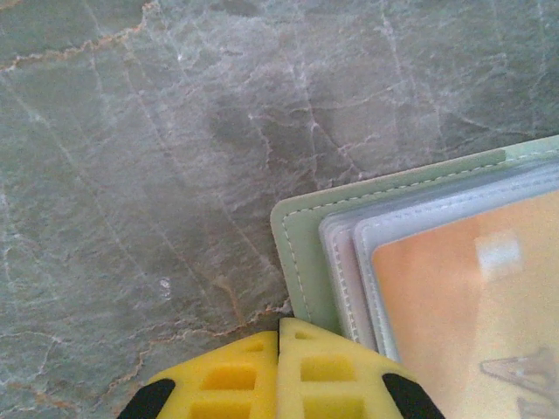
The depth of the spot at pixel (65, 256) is 8.8 cm.
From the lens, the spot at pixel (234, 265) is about 8.9 cm away.
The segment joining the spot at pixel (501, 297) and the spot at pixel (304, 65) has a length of 6.9 cm.
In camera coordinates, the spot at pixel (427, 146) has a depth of 8.3 cm.
